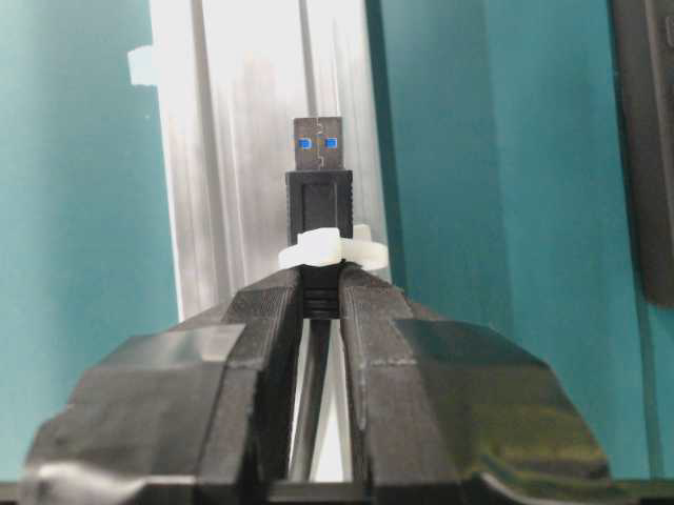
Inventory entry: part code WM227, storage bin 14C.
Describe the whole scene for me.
A gripper with two dark fingers and white tips holds a black USB plug, with its metal end pointing away and its cable running back between the fingers. Behind it, a silver metal strip lies on a teal surface. Part of a dark object shows along the right edge.
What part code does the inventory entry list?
The part code listed is WM227.
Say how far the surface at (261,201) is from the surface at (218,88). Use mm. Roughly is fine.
about 34 mm
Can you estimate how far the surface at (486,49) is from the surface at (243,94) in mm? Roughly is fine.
about 83 mm
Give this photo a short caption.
Gripper holding a USB plug
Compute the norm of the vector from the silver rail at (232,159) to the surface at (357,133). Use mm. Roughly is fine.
about 37 mm
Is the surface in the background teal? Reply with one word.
Yes
